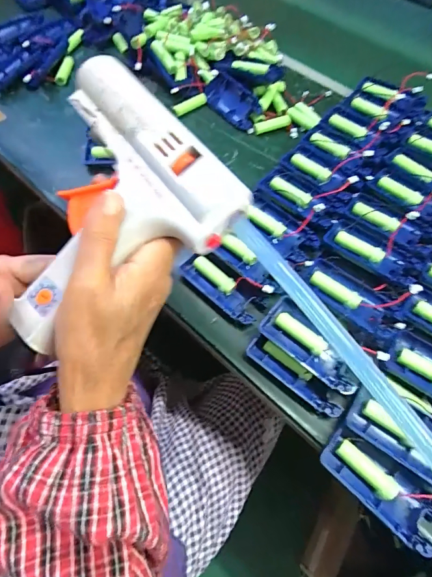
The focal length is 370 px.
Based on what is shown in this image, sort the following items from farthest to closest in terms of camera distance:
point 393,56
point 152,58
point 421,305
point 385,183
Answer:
point 393,56 > point 152,58 > point 385,183 > point 421,305

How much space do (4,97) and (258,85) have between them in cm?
35.8

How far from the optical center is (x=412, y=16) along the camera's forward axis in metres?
0.583

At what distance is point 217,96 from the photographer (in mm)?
485

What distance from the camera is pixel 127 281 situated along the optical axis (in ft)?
0.703

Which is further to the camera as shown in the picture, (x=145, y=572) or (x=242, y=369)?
(x=242, y=369)

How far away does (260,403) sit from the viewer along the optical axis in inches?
20.78

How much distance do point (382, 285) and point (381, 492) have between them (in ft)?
0.573

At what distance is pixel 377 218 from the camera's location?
37.2 cm

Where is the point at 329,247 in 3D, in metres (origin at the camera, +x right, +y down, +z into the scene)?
(0.117, -0.044, 0.369)

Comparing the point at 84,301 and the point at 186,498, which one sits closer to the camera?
the point at 84,301

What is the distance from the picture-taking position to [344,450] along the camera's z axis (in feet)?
1.002

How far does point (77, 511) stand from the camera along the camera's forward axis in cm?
19.7

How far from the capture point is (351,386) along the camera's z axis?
12.23 inches

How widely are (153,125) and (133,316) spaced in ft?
0.406

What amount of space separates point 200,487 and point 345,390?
23.5 cm

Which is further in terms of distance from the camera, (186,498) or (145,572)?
(186,498)

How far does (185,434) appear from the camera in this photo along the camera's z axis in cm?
48.9

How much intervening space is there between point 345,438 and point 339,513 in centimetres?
65.5

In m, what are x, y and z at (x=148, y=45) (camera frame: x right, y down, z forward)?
(-0.093, -0.333, 0.475)

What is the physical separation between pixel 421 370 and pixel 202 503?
0.285 metres

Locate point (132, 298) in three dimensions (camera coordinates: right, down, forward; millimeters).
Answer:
(-47, 5, 212)

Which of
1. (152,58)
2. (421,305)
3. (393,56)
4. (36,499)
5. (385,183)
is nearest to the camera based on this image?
(36,499)
